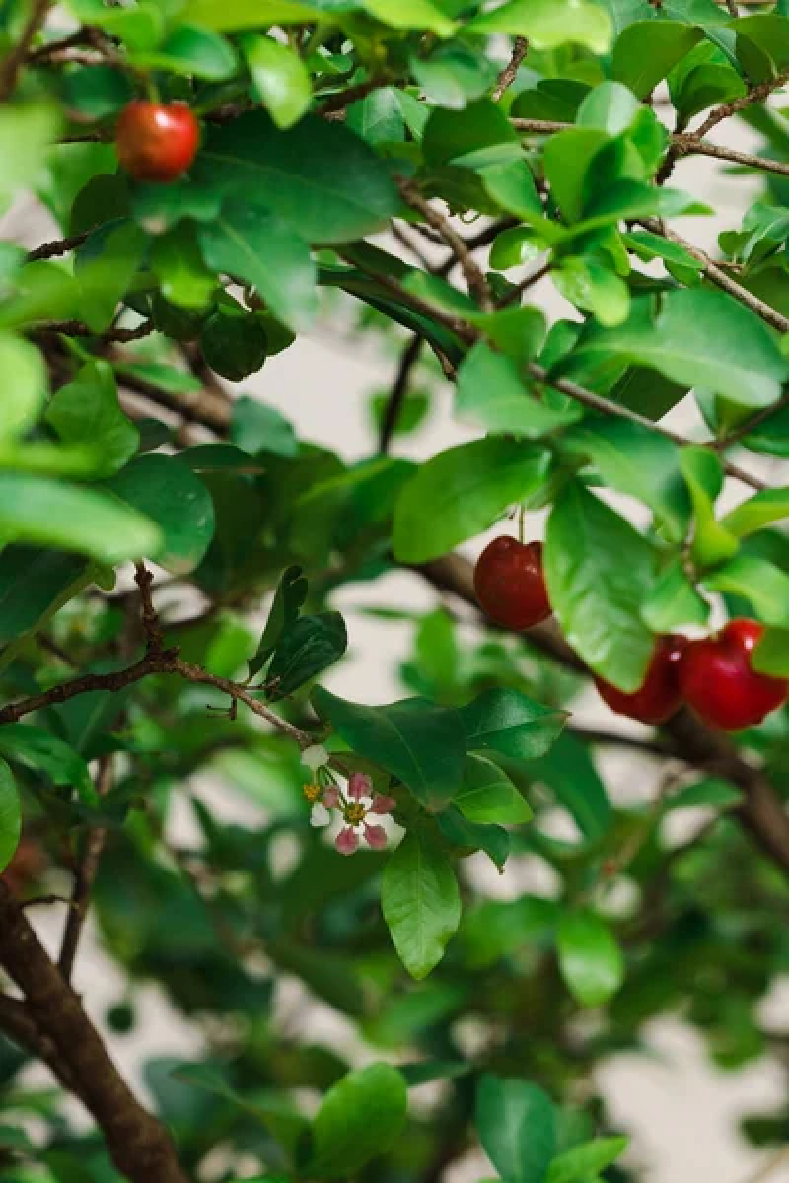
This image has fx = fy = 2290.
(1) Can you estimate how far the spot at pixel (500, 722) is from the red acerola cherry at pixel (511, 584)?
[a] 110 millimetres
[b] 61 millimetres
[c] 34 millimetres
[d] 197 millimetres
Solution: c
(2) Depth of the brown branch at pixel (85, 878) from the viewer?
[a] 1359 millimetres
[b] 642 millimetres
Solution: b
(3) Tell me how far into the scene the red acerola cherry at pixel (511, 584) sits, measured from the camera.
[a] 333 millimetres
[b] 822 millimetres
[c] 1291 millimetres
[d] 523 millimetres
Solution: d
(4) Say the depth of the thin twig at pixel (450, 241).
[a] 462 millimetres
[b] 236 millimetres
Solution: a
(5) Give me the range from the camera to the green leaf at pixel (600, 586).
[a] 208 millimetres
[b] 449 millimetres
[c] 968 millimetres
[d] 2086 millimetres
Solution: b
